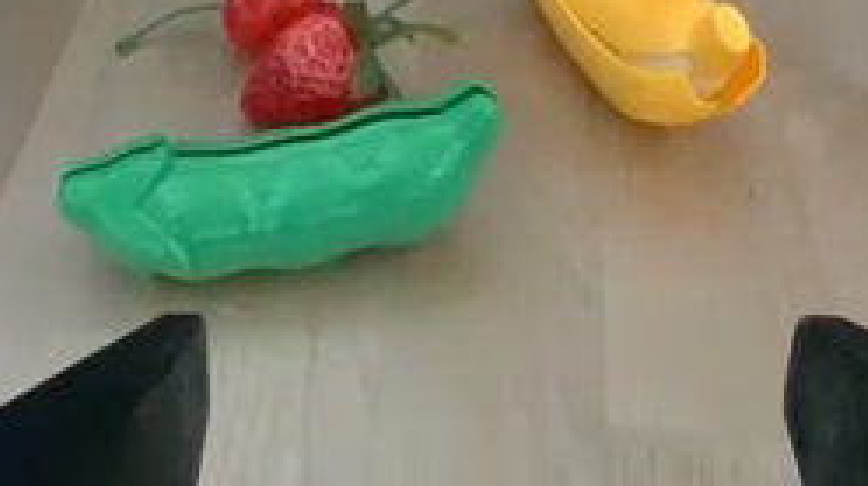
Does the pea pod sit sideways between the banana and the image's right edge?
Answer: no
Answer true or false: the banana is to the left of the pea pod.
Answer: false
